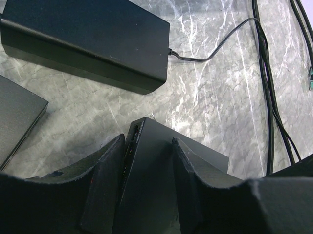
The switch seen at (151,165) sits 20 mm from the gripper's fingertips.
